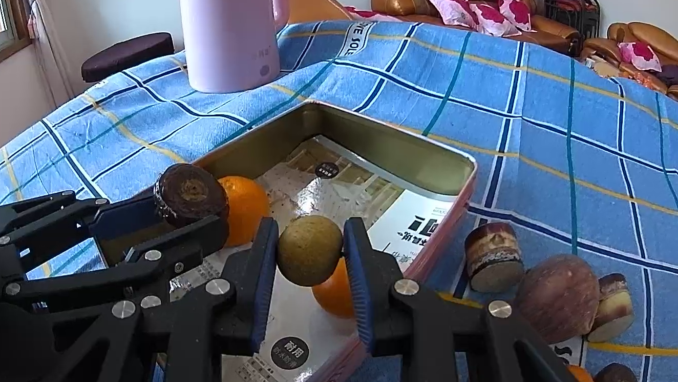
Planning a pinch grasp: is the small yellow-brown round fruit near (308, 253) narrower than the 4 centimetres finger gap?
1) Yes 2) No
1
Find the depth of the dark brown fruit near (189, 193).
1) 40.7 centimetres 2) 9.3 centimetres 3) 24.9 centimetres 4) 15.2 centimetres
4
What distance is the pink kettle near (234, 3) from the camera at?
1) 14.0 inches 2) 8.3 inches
1
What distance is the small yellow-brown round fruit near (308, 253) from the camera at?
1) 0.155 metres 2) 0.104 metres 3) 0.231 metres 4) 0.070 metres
2
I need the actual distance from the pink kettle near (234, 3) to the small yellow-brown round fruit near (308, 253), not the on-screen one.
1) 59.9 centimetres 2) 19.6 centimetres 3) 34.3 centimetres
3
